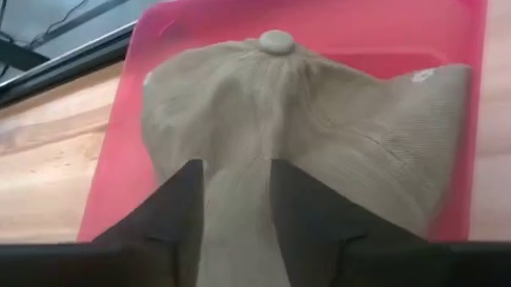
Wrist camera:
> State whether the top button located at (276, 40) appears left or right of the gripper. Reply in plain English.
The top button located at (276, 40)? right.
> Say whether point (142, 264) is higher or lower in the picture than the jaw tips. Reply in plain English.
In the picture, point (142, 264) appears lower than the jaw tips.
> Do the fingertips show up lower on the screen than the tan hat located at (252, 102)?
Yes.
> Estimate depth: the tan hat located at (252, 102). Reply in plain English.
0.13 meters, roughly.
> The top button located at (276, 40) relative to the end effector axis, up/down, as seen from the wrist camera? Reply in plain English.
Jog 0.03 meters up.
